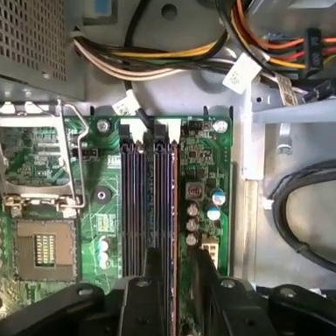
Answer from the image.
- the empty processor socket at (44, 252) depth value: 223 mm.
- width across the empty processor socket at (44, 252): 38 mm.
